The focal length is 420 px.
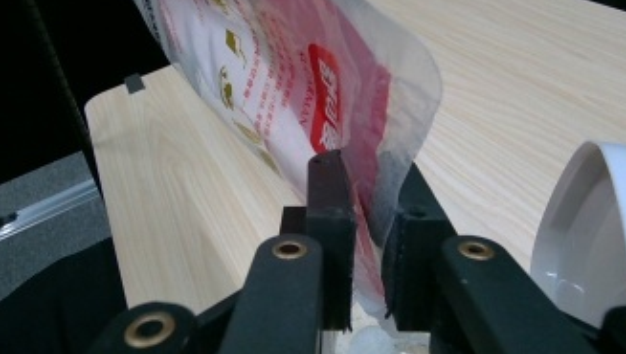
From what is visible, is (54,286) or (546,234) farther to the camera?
(54,286)

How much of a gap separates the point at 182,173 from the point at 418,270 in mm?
351

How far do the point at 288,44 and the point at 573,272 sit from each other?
126mm

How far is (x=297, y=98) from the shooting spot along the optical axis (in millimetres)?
141

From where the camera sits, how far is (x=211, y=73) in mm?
171

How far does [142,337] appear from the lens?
0.057 metres

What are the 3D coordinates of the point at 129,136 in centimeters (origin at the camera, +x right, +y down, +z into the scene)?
(-20.0, -4.4, 45.5)

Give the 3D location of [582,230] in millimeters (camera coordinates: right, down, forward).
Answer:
(93, 18, 141)

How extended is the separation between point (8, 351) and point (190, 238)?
0.188m

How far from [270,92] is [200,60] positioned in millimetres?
42

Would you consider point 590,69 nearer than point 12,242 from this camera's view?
Yes

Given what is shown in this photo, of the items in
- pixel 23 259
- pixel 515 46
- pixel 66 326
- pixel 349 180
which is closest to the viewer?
pixel 349 180

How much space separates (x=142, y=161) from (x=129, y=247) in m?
0.107

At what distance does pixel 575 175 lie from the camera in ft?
0.431

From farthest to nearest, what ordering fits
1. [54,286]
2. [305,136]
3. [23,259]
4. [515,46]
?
[23,259], [515,46], [54,286], [305,136]

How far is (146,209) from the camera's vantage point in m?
0.373

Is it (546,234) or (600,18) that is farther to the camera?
(600,18)

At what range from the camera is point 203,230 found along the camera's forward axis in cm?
34.5

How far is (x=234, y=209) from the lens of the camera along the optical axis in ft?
1.165

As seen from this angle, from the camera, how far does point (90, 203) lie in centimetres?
125.6

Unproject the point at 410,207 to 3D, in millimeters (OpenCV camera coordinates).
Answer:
(19, 6, 80)

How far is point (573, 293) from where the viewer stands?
14.5 centimetres

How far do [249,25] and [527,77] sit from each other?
1.178 feet
